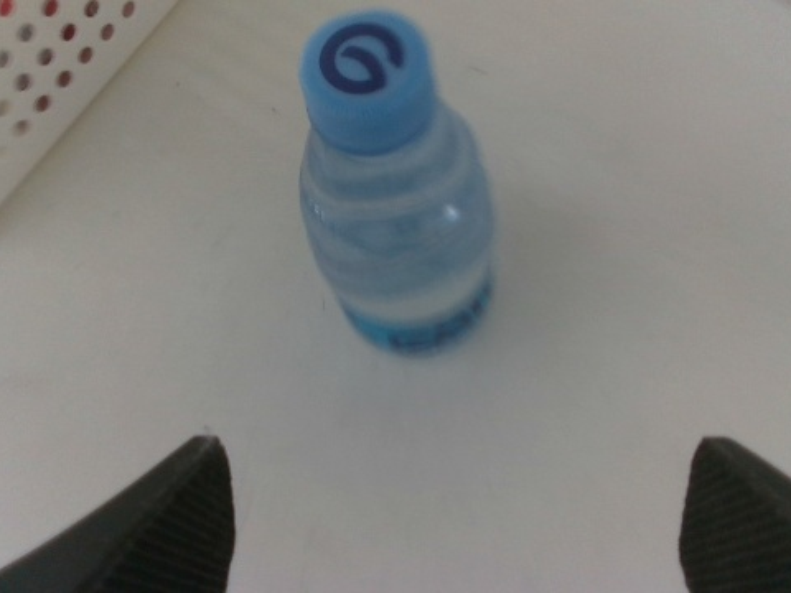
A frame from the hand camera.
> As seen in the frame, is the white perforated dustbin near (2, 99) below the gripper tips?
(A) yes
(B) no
B
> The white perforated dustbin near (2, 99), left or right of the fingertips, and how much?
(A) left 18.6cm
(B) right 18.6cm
A
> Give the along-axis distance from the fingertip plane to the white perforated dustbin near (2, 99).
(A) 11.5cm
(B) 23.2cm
B
